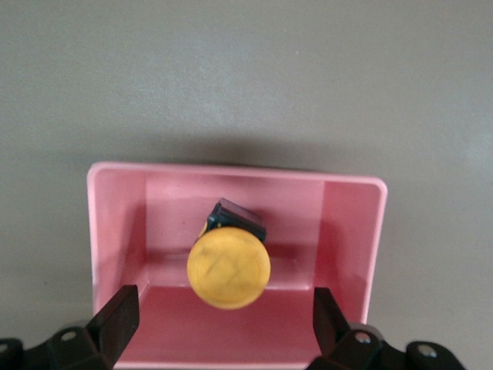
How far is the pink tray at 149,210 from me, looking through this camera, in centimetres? Estimated at 20.7 centimetres.
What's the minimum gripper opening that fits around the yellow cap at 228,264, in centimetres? Around 3.8 centimetres, I'd say.
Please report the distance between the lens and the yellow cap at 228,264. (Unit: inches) That's 5.3 inches.
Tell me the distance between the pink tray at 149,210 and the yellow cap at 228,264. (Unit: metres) Best guess: 0.096 metres.
